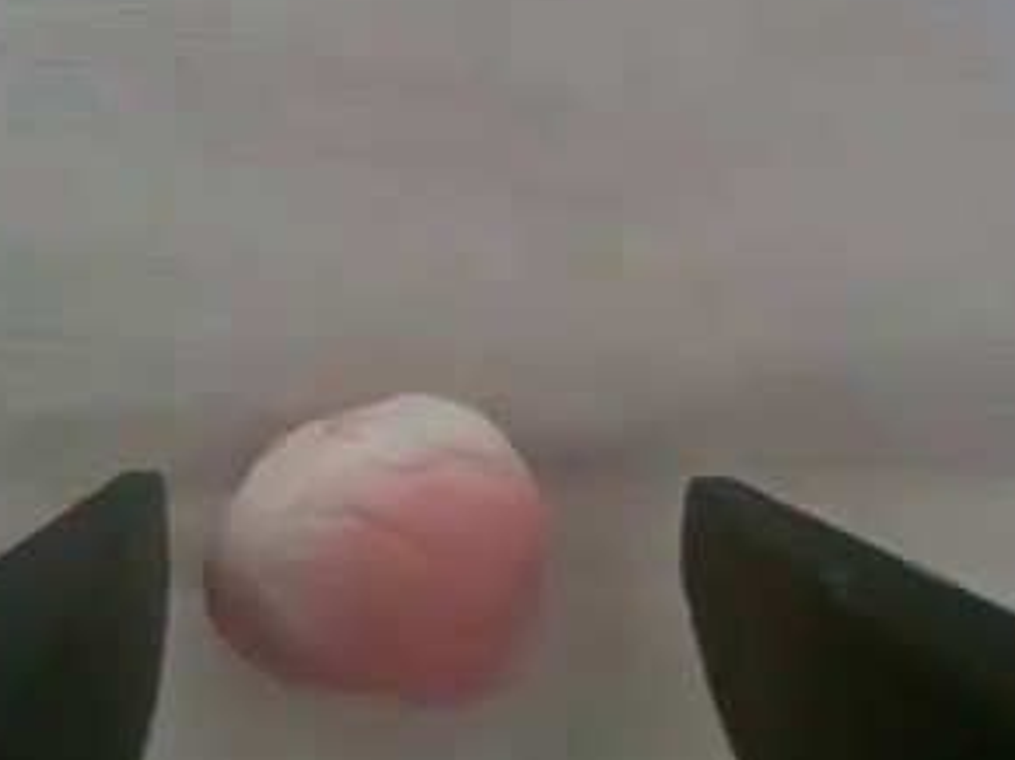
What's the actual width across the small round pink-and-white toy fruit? About 29 millimetres
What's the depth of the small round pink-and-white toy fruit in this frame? About 99 millimetres
